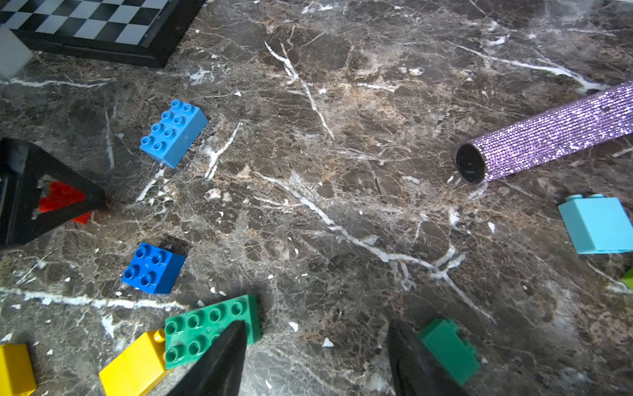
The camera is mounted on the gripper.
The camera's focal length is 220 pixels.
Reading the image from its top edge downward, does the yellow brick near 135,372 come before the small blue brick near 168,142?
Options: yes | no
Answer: no
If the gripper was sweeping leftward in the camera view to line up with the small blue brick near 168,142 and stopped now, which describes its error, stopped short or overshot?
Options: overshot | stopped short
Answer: stopped short
